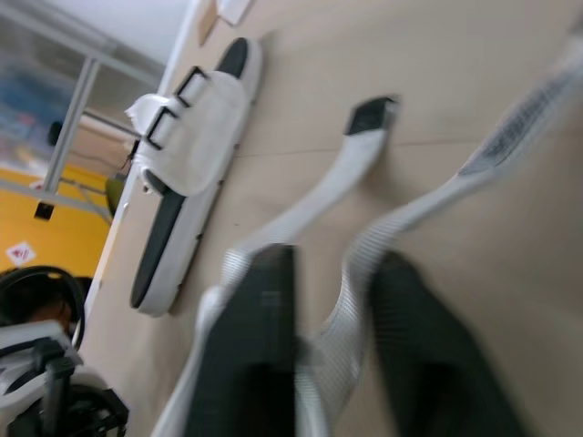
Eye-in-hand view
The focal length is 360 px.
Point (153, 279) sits 11.2 inches from the camera.
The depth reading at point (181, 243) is 11.3 inches.
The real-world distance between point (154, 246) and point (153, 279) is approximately 1.4 inches.
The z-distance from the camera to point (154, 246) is 12.2 inches.
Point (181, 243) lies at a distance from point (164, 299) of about 1.9 inches.
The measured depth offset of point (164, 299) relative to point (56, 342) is 1.8 inches.
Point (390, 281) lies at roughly 3.0 inches from the camera.
